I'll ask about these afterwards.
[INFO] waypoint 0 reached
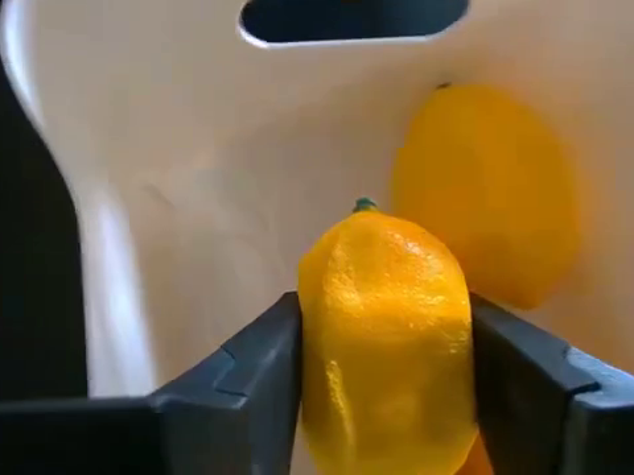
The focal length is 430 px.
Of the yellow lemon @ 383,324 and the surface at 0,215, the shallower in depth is the yellow lemon @ 383,324.
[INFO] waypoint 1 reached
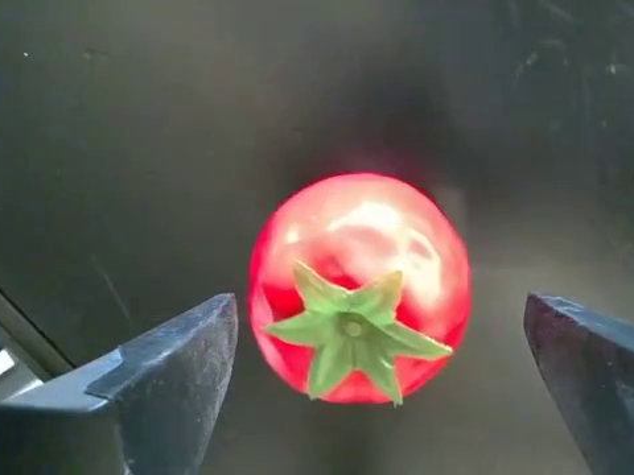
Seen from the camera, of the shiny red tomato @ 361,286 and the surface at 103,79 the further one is the surface at 103,79.
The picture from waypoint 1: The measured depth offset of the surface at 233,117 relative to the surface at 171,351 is 3.4 inches.
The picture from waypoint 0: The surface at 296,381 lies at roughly 3.4 inches from the camera.
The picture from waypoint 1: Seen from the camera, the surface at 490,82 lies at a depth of 5.6 inches.
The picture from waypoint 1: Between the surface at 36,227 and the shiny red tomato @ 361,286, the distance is 6.2 inches.
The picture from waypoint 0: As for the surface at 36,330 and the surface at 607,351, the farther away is the surface at 36,330.
